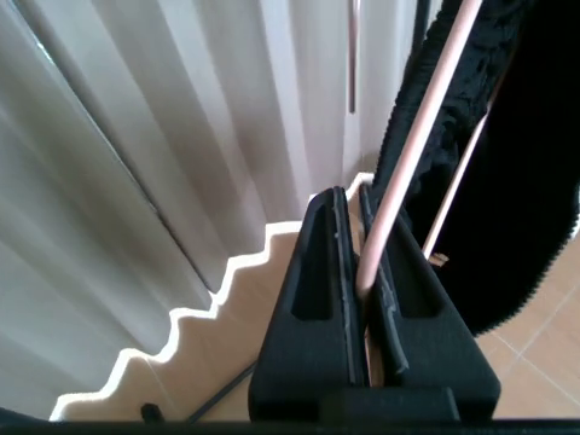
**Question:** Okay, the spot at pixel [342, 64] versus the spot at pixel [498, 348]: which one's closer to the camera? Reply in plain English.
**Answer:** Of the spot at pixel [498, 348] and the spot at pixel [342, 64], the one nearer the lens is the spot at pixel [342, 64].

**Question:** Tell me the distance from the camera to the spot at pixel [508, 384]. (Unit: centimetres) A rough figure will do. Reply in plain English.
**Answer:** Seen from the camera, the spot at pixel [508, 384] lies at a depth of 111 centimeters.

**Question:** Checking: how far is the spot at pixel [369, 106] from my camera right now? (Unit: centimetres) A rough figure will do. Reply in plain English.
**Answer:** The camera sees the spot at pixel [369, 106] at a depth of 113 centimeters.

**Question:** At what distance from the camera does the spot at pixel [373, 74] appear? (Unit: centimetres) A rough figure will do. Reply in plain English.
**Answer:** Along the camera's viewing axis, the spot at pixel [373, 74] is 103 centimeters out.

